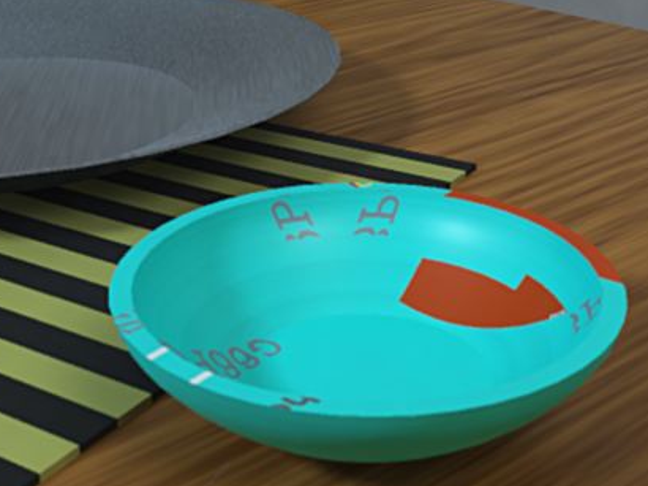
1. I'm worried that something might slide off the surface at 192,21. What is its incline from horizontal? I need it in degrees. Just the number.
24
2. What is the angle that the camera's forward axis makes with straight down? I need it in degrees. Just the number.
66
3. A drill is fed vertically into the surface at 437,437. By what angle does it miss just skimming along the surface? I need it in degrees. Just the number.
33
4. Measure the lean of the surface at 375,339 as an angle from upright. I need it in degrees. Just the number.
90
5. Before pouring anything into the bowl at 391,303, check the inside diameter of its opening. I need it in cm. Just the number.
10
